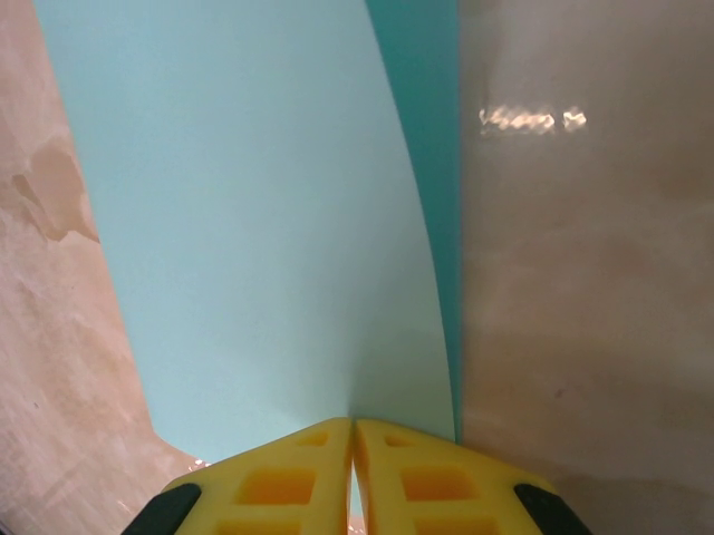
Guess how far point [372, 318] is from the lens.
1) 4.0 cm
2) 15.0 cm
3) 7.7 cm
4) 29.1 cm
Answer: 3
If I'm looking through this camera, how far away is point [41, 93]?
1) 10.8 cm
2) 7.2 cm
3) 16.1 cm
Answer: 1
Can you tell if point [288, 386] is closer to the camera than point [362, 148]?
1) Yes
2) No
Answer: 2
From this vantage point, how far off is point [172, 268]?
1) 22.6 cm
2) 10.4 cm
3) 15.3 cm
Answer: 2
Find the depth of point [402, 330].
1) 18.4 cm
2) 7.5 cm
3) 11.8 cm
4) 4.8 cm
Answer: 2
